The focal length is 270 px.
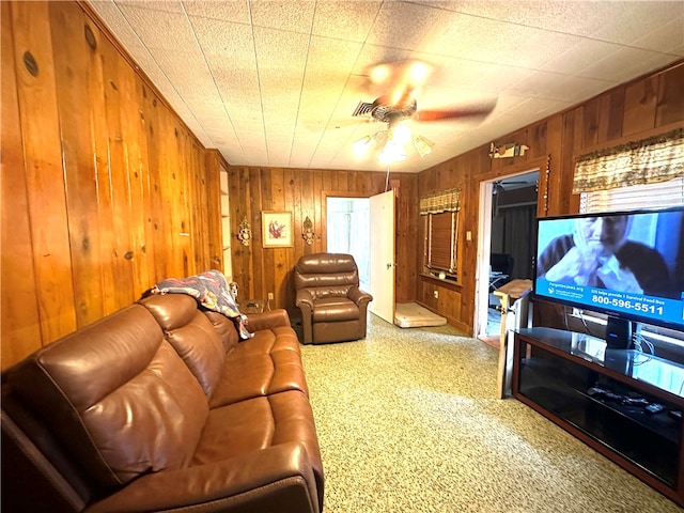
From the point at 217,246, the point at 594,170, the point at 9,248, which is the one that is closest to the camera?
the point at 9,248

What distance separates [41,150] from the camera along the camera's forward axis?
988mm

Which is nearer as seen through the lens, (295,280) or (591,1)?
(591,1)

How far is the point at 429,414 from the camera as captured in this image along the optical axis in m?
2.02

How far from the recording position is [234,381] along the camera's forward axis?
1.65 m

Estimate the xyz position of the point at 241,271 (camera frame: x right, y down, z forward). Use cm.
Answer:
(-160, 25, 436)

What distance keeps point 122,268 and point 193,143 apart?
6.50 feet

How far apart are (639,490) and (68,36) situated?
340cm

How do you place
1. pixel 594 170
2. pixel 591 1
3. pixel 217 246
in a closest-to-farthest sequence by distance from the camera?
pixel 591 1 → pixel 594 170 → pixel 217 246

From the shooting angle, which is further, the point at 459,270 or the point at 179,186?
the point at 459,270

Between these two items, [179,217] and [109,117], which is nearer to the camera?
[109,117]

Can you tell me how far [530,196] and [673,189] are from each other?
3.42m

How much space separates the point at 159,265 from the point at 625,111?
3.59m

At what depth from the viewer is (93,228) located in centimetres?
127

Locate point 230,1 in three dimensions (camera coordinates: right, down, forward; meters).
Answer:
(-0.50, -1.15, 1.23)

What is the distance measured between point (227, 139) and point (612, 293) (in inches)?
144

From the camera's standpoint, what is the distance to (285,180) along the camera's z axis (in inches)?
174

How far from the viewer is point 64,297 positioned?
109 cm

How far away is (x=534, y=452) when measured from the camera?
1.65 m

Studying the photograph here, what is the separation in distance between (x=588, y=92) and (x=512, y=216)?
370 cm

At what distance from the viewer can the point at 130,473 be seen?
0.86 m

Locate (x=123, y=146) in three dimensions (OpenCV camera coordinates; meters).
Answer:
(-1.23, -0.61, 1.54)

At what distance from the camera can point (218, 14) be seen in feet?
4.29
